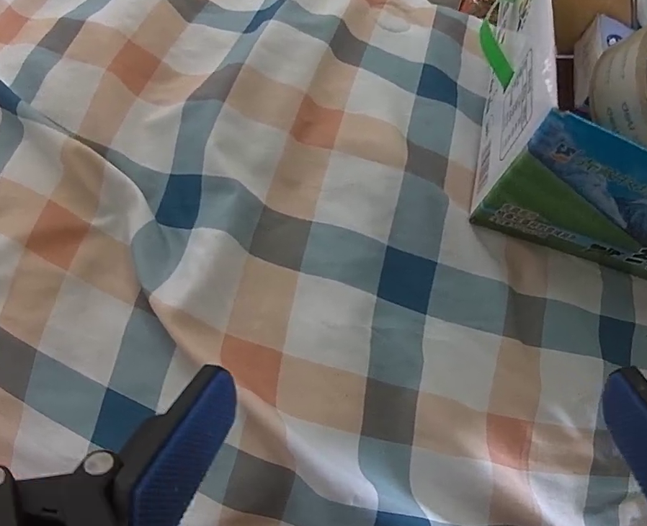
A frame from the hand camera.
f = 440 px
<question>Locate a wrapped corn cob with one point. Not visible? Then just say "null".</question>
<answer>null</answer>
<question>What depth does the camera see the surface at x=150, y=199 at?</question>
<answer>About 21.3cm</answer>
<question>Where in the image can you see the checked cloth? Not visible? Then just say "null".</question>
<answer>x=271, y=179</answer>
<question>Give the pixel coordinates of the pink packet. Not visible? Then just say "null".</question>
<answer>null</answer>
